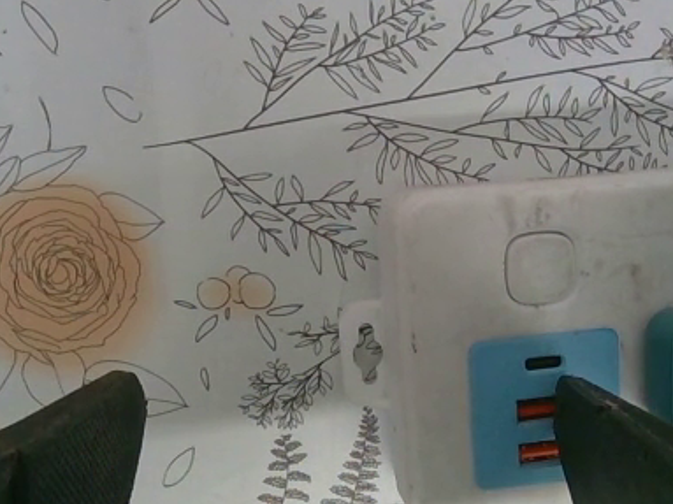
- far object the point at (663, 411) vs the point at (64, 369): The point at (64, 369).
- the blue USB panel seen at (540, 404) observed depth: 148 mm.
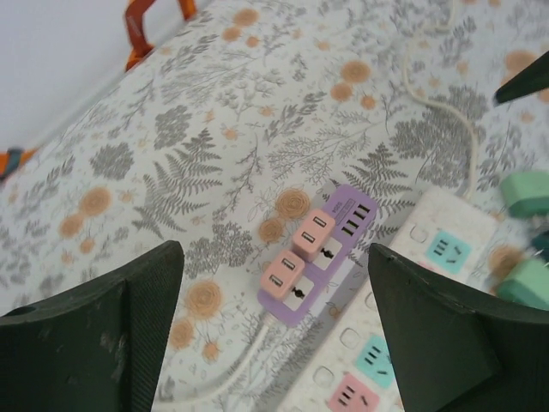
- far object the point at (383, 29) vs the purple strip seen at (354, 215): The point at (383, 29).
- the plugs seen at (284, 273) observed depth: 292 mm.
